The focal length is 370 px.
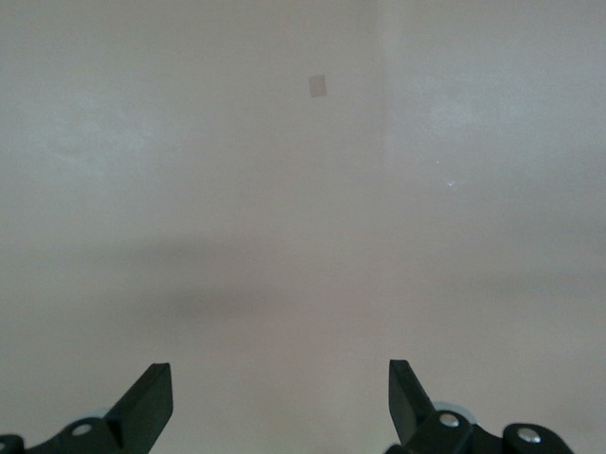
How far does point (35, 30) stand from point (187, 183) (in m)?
0.303

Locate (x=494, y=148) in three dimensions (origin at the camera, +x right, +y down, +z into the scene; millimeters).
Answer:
(281, -124, 543)

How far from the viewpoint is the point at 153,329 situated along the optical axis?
602 millimetres

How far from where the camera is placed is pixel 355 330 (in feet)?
1.955

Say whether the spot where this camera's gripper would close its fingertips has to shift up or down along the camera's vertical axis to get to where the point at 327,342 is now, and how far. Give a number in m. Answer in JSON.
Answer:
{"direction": "down", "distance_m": 0.121}

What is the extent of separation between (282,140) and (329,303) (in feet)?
0.868

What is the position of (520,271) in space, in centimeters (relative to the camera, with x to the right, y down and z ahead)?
(33.8, 6.4, 57.4)

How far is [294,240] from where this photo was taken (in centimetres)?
57.3

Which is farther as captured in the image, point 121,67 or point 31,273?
point 31,273

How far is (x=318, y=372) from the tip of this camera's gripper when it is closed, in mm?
478

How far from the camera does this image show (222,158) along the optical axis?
1.818 ft

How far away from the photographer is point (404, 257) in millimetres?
574

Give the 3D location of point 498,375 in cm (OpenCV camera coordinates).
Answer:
(32.0, 24.1, 60.4)

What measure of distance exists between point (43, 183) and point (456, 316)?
68.6 centimetres

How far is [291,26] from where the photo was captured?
521 millimetres

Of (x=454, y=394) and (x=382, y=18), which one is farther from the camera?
(x=454, y=394)

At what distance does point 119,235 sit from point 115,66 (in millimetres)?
252

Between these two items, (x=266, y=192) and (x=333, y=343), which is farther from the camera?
(x=333, y=343)

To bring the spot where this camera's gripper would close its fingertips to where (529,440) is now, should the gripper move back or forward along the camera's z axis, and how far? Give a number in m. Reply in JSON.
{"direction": "back", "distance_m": 0.071}

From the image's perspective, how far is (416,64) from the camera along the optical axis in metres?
0.526

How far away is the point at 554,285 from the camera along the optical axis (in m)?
0.577

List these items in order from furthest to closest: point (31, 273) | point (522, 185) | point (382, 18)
1. point (31, 273)
2. point (522, 185)
3. point (382, 18)

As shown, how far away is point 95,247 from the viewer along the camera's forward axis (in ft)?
1.906

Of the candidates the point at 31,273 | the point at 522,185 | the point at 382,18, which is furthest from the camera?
the point at 31,273

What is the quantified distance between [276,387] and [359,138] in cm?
42.7

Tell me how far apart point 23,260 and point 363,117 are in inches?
22.97

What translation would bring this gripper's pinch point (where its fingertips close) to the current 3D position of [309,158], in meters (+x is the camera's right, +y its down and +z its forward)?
(0.015, -0.171, 0.387)
